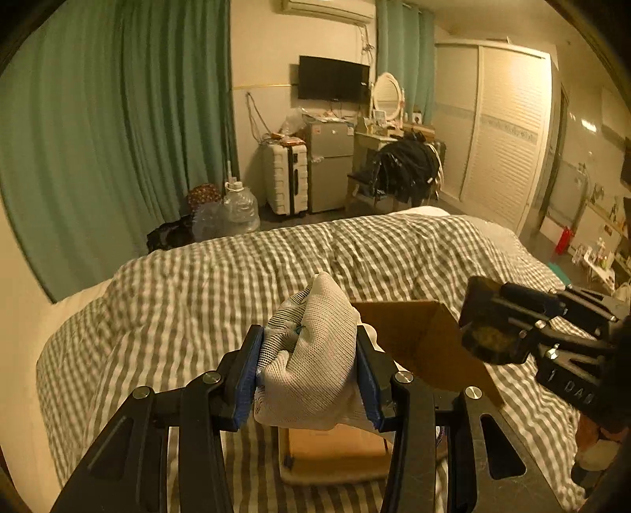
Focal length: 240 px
Q: What is the depth value of pixel (396, 386)?
A: 7cm
Q: What's the camera's distance to pixel (425, 410)?
A: 6cm
Q: Find the depth of pixel (144, 298).
A: 28cm
Q: Identify the one closer to the camera: pixel (183, 100) or pixel (187, 175).
A: pixel (183, 100)
Q: Estimate the camera's range to pixel (300, 151).
A: 167cm
Q: How far does the camera sit from pixel (136, 203)?
A: 158cm
Q: How far are pixel (300, 151) and pixel (183, 100) from each other?
A: 114cm
